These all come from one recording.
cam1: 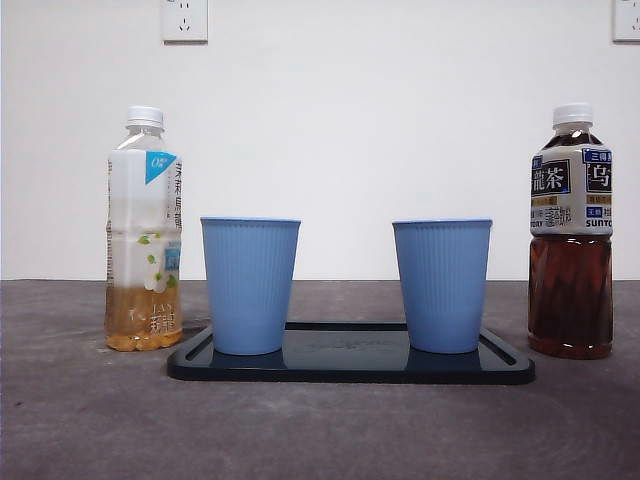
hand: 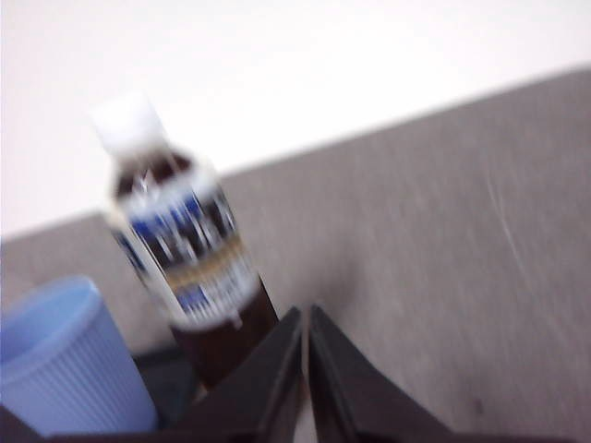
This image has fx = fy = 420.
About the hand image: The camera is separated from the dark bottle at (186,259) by 21.3 centimetres.
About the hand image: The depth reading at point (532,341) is 27.2 centimetres.
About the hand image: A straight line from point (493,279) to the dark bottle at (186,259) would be 24.1 centimetres long.
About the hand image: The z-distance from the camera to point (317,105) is 69.1 centimetres.
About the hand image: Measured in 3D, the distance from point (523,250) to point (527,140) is 22.5 centimetres.
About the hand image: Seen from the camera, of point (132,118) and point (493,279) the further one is point (493,279).
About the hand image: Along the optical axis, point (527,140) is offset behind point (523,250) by 16.5 centimetres.
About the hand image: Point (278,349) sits 9.4 centimetres from the camera.
